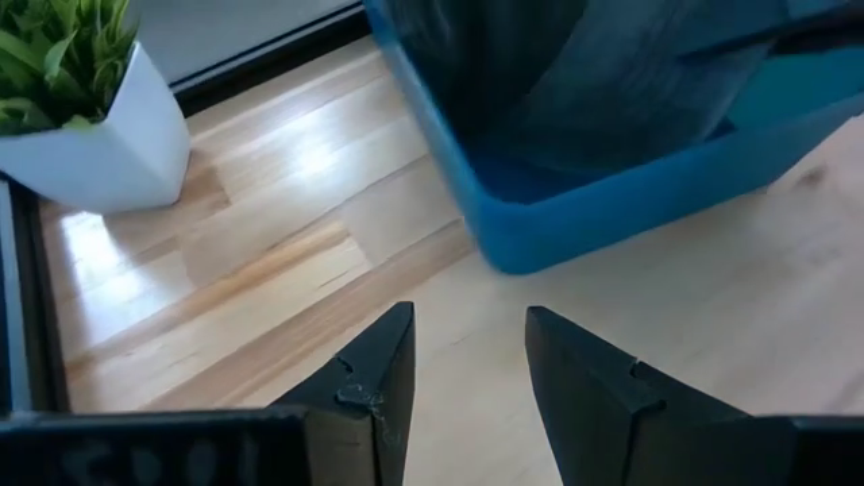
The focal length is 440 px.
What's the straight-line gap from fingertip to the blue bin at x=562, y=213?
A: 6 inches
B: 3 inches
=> B
